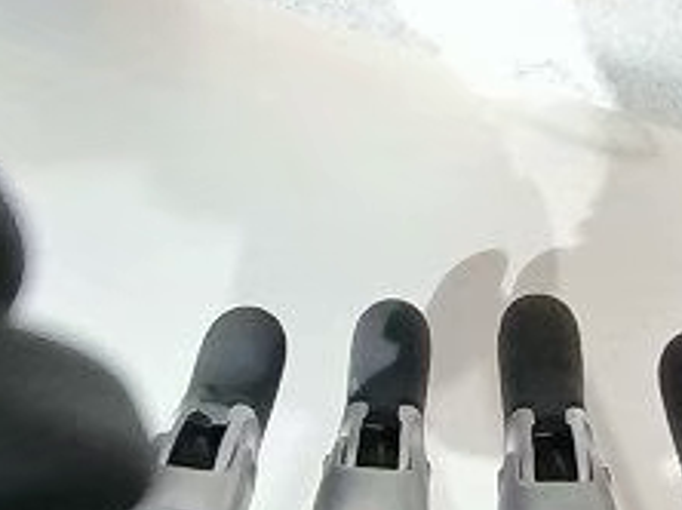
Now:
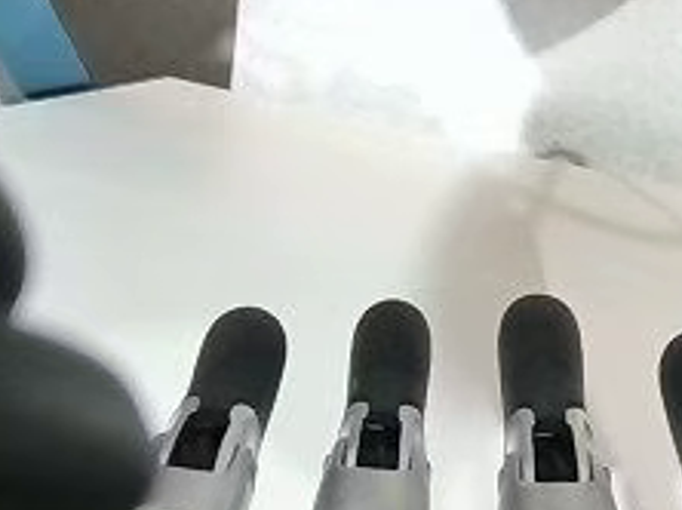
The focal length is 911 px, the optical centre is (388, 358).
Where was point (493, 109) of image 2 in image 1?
[462, 19]
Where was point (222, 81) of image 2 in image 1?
out of view
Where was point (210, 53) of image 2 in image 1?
out of view
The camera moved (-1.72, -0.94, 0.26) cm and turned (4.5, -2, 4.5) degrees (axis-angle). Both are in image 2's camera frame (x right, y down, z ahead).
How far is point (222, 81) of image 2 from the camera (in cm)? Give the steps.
Same point in image 1: out of view, so can't triangulate
Estimated depth ≈ 60.9 cm
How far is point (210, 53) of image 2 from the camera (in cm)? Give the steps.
Same point in image 1: out of view, so can't triangulate
Estimated depth ≈ 60.8 cm
